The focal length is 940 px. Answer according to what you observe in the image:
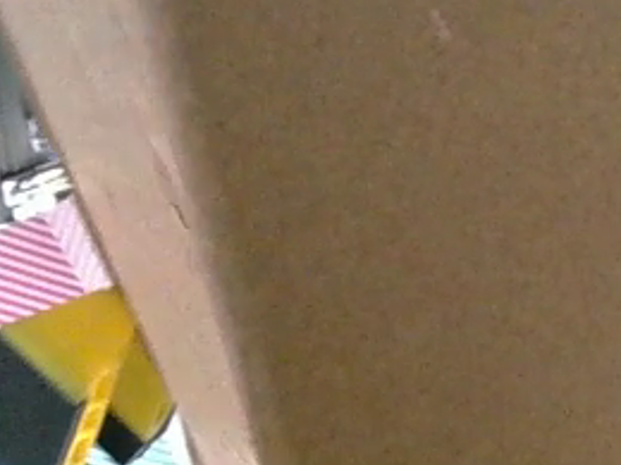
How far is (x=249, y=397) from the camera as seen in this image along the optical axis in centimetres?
6.7

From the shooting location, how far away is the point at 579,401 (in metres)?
0.08

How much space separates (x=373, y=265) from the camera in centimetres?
6.9

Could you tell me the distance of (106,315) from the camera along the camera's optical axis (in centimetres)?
32.0

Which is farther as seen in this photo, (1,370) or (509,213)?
(1,370)

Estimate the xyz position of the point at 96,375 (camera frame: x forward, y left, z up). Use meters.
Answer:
(0.309, 0.067, -0.046)

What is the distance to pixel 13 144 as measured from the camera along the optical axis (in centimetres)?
43.2

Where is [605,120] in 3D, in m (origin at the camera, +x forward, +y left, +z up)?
(0.078, -0.025, 0.010)

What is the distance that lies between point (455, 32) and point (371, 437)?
3.1 cm

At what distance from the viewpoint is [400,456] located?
0.07 metres

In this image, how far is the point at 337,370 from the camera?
69 millimetres

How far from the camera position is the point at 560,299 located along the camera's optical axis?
0.256ft

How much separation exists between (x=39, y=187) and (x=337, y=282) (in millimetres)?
428

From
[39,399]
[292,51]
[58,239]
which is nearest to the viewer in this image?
[292,51]

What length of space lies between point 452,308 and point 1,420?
26.5 cm

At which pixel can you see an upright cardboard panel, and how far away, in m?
(433, 163), 0.070 m

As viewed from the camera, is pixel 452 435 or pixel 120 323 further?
pixel 120 323
